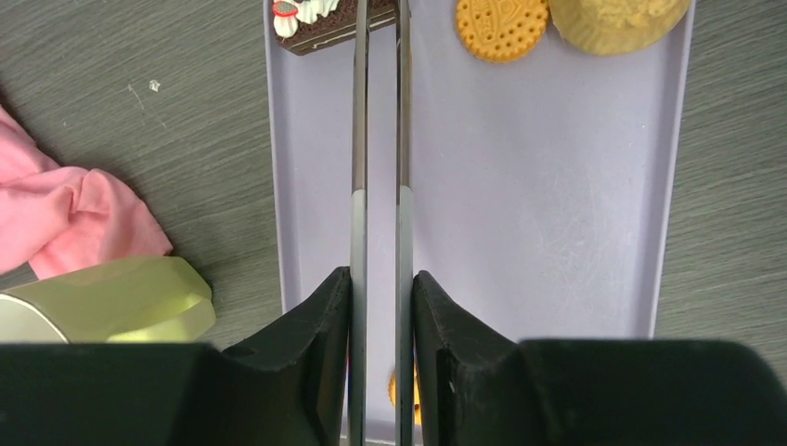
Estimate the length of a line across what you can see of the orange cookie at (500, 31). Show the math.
Physical size: about 4.3 cm
Endpoints: (458, 31), (544, 31)
Apparent size = 544 - 458 = 86 px
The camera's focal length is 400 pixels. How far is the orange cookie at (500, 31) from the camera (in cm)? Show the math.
Depth = focal length * physical size / apparent size = 400 * 4.3 / 86 = 20.0 cm
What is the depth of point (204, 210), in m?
0.28
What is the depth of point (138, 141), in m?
0.28
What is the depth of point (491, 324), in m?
0.25
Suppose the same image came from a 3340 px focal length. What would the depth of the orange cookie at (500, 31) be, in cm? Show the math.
Depth = focal length * physical size / apparent size = 3340 * 4.3 / 86 = 167.0 cm
